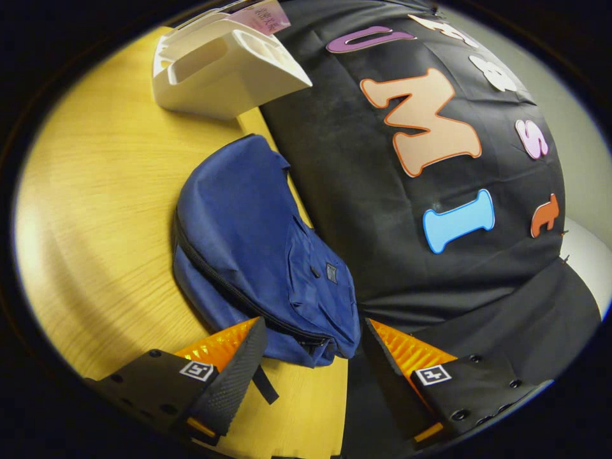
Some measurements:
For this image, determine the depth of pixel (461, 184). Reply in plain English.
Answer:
Looks like 51 cm.
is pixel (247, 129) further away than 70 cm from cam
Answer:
No.
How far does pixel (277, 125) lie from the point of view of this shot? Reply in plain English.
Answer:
Maybe 62 cm.
